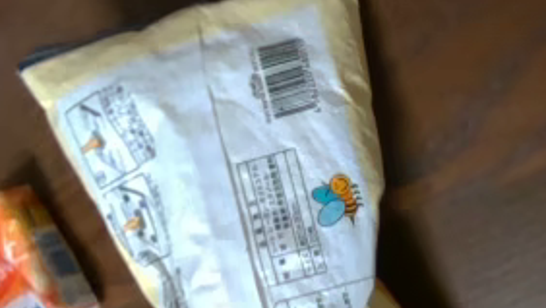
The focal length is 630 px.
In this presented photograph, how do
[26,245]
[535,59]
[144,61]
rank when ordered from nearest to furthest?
1. [535,59]
2. [144,61]
3. [26,245]

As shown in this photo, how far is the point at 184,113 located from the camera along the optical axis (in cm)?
22.1

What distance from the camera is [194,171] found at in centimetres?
21.8

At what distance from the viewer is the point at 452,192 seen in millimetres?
212

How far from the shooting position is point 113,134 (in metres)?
0.233

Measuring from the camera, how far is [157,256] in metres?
0.228

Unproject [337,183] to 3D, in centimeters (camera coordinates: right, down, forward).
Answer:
(2.1, 0.9, 20.1)

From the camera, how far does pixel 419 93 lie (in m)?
0.216

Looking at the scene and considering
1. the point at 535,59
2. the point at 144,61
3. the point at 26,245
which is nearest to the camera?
the point at 535,59

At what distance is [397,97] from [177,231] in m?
0.090

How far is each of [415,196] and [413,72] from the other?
0.044m

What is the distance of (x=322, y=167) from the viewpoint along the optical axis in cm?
20.4

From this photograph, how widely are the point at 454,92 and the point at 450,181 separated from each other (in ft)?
0.100

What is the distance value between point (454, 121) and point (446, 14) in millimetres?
36

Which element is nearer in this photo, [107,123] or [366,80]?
[366,80]

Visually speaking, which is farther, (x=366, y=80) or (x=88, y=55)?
(x=88, y=55)

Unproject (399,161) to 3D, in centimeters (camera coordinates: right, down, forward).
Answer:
(4.6, 0.3, 22.2)

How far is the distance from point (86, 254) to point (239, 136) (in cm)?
14.3

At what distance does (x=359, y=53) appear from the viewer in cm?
21.1

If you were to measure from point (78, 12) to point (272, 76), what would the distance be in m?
0.134

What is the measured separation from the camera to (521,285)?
0.661 feet

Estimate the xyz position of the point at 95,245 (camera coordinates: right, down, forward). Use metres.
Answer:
(-0.085, 0.045, 0.314)

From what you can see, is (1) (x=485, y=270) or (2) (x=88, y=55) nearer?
(1) (x=485, y=270)
